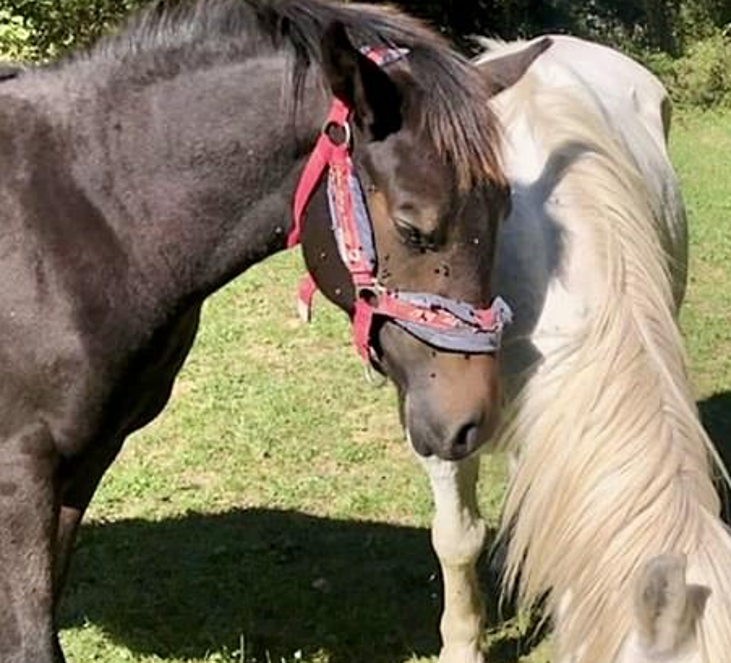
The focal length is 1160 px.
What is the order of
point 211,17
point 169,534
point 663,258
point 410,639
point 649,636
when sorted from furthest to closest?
point 169,534 → point 410,639 → point 663,258 → point 211,17 → point 649,636

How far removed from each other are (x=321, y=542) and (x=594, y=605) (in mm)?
2068

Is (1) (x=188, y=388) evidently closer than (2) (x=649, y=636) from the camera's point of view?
No

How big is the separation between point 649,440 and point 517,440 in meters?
0.34

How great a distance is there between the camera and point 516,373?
106 inches

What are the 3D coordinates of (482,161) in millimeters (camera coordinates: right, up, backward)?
(223, 325, -2212)

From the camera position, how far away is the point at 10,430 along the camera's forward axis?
7.75 feet

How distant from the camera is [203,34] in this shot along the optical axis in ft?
8.08

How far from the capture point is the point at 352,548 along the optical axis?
4.09 m

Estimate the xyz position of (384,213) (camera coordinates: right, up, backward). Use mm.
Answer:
(38, 228, -2240)

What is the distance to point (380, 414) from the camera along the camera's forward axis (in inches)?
209

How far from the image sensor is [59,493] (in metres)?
2.46

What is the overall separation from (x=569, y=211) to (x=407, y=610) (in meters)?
1.53

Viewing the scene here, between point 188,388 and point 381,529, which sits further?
point 188,388

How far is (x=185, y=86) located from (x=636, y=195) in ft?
4.14

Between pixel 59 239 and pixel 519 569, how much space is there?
122 cm

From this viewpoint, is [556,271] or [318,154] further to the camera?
[556,271]

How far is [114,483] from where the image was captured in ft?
15.1

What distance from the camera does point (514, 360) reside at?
8.89ft

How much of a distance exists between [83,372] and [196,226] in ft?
1.24

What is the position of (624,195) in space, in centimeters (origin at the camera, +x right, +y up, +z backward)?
(66, 35, -294)

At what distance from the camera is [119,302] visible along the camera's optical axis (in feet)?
7.90

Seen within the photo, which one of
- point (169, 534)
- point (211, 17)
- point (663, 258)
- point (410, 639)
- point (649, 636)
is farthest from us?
point (169, 534)
